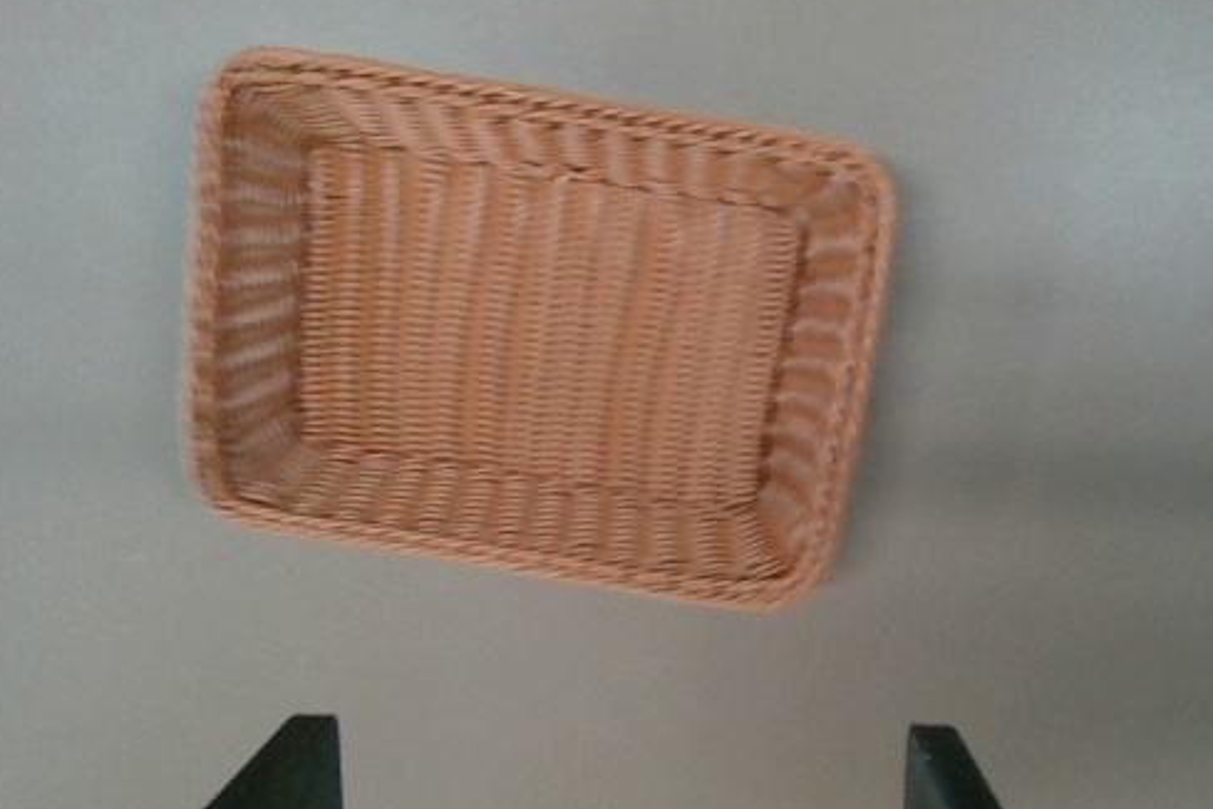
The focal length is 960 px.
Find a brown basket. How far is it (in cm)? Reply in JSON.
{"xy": [532, 328], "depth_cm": 54.4}
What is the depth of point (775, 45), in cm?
51.3
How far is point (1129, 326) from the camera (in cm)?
54.2
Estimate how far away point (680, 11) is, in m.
0.51
